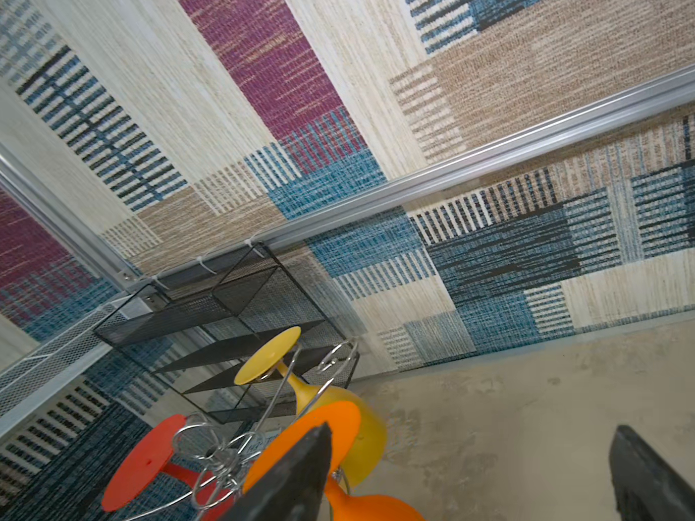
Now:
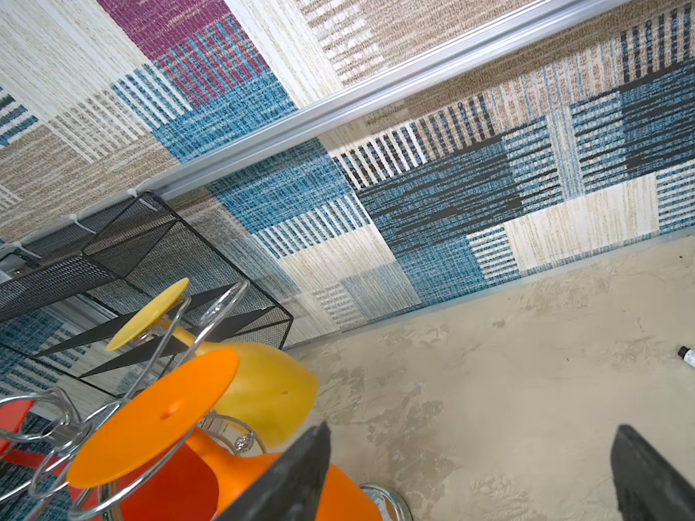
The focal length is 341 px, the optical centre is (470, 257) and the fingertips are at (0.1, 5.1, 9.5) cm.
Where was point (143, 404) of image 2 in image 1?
[284, 444]
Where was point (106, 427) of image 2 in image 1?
[260, 460]
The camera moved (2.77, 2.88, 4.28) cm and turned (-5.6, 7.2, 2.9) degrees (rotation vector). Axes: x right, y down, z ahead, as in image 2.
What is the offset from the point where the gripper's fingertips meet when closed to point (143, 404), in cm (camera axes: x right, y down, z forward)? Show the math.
In image 1: (284, 444)
Lens distortion: small
Corrected for the turn = (284, 444) rotated by (5.6, -7.2, -2.9) degrees = (245, 425)
Shift in x = 245 - 143 = 102 px
Pixels from centre = 245 - 470 = -225 px
Depth = (focal length × move right - pixels from centre × move ahead) / shift = (341 × 2.77 - (-225) × 4.28) / 102 = (944.57 - (-963)) / 102 = 1907.57 / 102 = 18.7 cm
Right of the camera ≈ -18.0 cm
Down from the camera ≈ 7.6 cm
Offset = (right, down, depth) - fingertips = (-18.0, 7.6, 18.7) - (0.1, 5.1, 9.5) = (-18.1, 2.5, 9.2) cm
Between the fingers? no
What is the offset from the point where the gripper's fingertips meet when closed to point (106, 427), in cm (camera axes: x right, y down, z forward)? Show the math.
In image 1: (260, 460)
Lens distortion: small
Corrected for the turn = (260, 460) rotated by (5.6, -7.2, -2.9) degrees = (220, 444)
Shift in x = 220 - 106 = 114 px
Pixels from centre = 220 - 470 = -250 px
Depth = (focal length × move right - pixels from centre × move ahead) / shift = (341 × 2.77 - (-250) × 4.28) / 114 = (944.57 - (-1070)) / 114 = 2014.57 / 114 = 17.7 cm
Right of the camera ≈ -19.0 cm
Down from the camera ≈ 8.3 cm
Offset = (right, down, depth) - fingertips = (-19.0, 8.3, 17.7) - (0.1, 5.1, 9.5) = (-19.1, 3.2, 8.2) cm
Between the fingers? no
